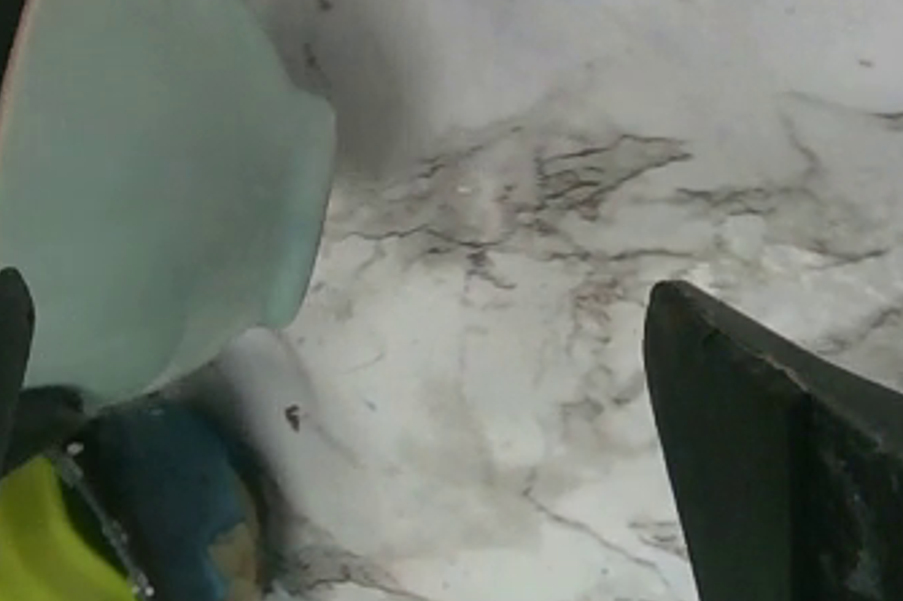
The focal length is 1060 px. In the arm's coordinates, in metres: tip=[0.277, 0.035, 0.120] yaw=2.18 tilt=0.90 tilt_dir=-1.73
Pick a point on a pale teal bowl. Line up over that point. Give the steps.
Pale teal bowl: at (157, 163)
Where the gripper would land: (685, 140)
Offset right in the image ≈ -0.058 m
Offset up in the image ≈ 0.006 m (as if seen from straight overhead; perspective puts the point's pixel below the landing spot)
Image right, in the arm's axes = (cos(yaw), sin(yaw)) = (cos(2.18), sin(2.18)) = (-0.572, 0.820)
Image up, in the arm's axes = (-sin(yaw), cos(yaw)) = (-0.820, -0.572)
Move = offset right × image right + offset up × image up = -0.058 × (-0.572, 0.820) + 0.006 × (-0.820, -0.572) = (0.028, -0.051) m
New position = tip + move = (0.277, 0.035) + (0.028, -0.051) = (0.305, -0.016) m
Length of the move = √(0.028² + (-0.051)²) = 0.058 m
Already lined up (within 0.02 m)? 0.058 ≥ 0.02, so no
